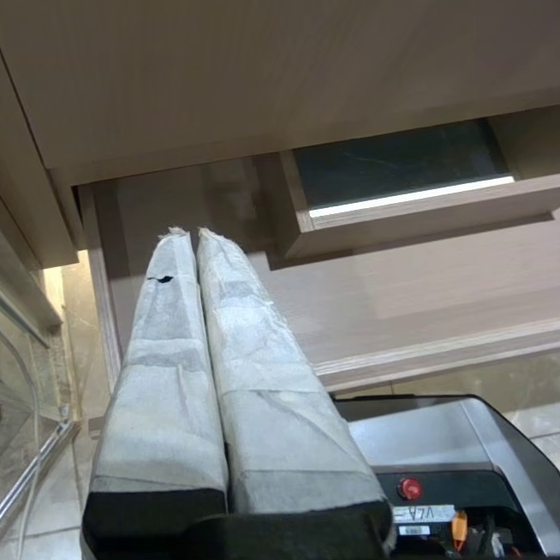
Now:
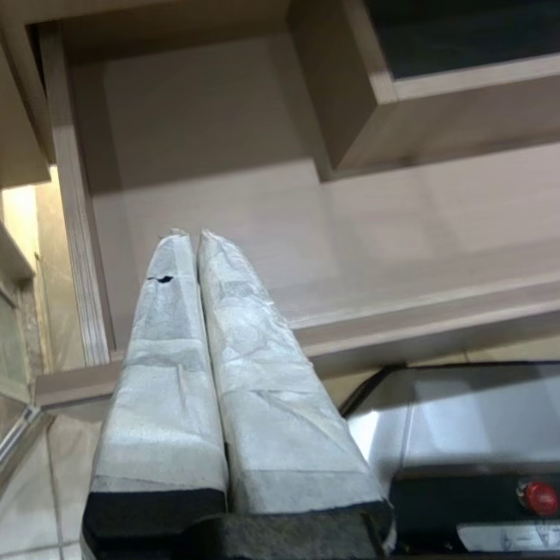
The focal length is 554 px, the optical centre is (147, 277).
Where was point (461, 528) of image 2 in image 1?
hidden
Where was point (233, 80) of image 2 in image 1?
[210, 193]
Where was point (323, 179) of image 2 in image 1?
[272, 267]
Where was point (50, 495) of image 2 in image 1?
[75, 489]
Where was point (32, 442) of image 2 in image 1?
[61, 450]
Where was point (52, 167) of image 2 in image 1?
[80, 251]
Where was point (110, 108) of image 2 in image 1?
[123, 213]
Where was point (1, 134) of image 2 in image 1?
[49, 239]
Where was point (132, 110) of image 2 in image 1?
[138, 214]
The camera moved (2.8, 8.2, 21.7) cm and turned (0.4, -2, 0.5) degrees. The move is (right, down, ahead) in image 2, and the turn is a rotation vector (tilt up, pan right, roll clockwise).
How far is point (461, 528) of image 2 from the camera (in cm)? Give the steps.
Match in image 1: hidden, so can't triangulate
Depth ~ 44.9 cm
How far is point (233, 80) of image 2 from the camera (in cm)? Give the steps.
Match in image 1: (210, 193)
Lens distortion: small
With the camera's turn undone = (210, 193) rotated by (-0.4, 2, -0.5) degrees = (229, 196)
Disparity in y = 196 - 80 = 116 px
Pixels from centre = 196 - 277 = -81 px
Depth = (focal length * move down - pixels from centre * move ahead) / disparity = (554 * 8.2 - (-81) * 21.7) / 116 = (4542.8 - (-1757.7)) / 116 = 6300.5 / 116 = 54.3 cm
